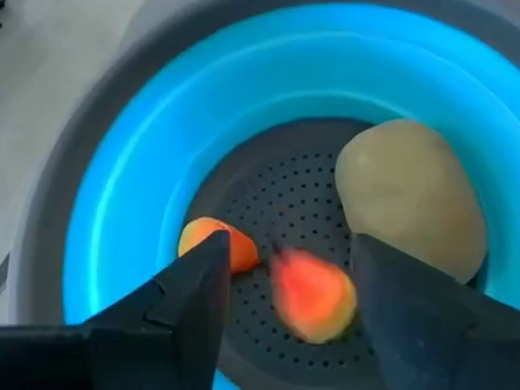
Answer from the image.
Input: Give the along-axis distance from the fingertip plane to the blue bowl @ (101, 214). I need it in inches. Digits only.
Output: 2.0
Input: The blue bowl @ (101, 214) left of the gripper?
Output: Yes.
